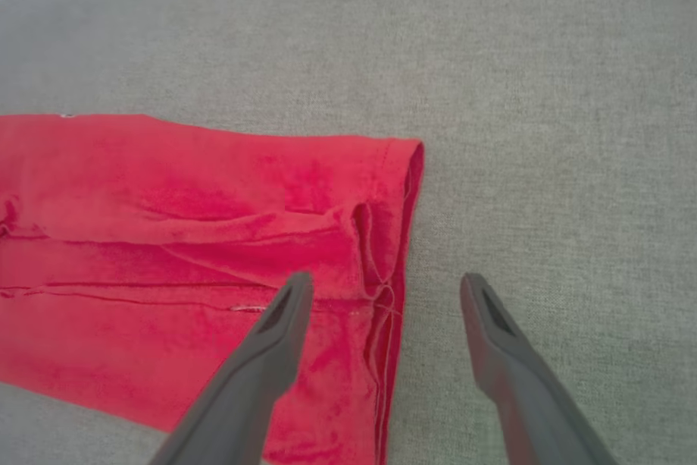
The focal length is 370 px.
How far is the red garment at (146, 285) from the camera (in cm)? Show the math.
Actual size ≈ 15.7 cm
Opposite edges: (134, 420), (161, 121)
Size in the image = sqrt((161 - 134)^2 + (420 - 121)^2) = 300 px
Distance = focal length * actual size / size in the image = 370 * 15.7 / 300 = 19.4 cm
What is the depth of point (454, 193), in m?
0.173
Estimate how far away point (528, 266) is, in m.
0.157
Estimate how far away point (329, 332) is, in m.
0.155
